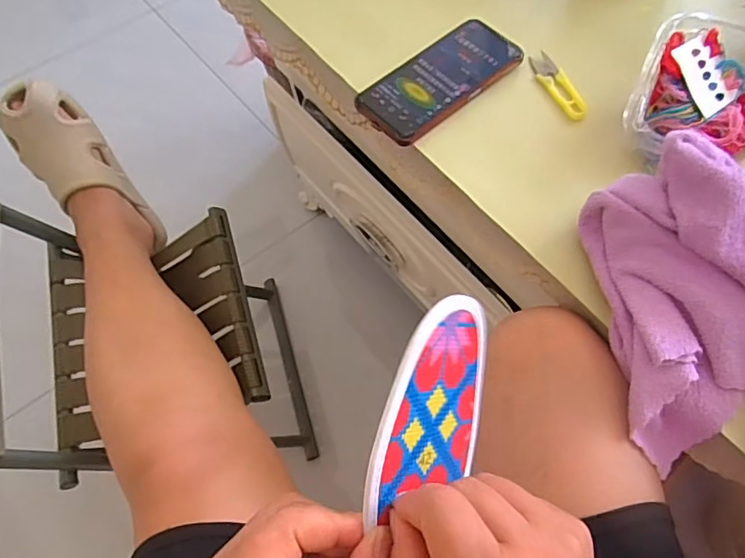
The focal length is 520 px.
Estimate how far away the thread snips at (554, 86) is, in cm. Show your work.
Edges: (532, 55), (584, 118)
Real size across the line of sight ≈ 7.9 cm
Size in pixels = sqrt((584 - 532)^2 + (118 - 55)^2) = 82 px
Depth = focal length * real size / size in pixels = 520 * 7.9 / 82 = 50.1 cm
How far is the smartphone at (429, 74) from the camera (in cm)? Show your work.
Edges: (374, 127), (501, 34)
Real size across the line of sight ≈ 15.4 cm
Size in pixels = sqrt((501 - 374)^2 + (127 - 34)^2) = 157 px
Depth = focal length * real size / size in pixels = 520 * 15.4 / 157 = 51.0 cm
